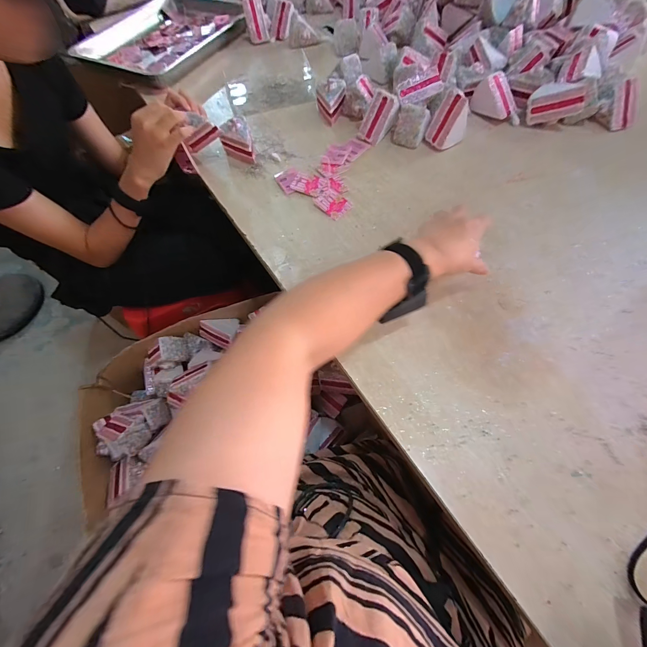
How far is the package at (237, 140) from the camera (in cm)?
61.4
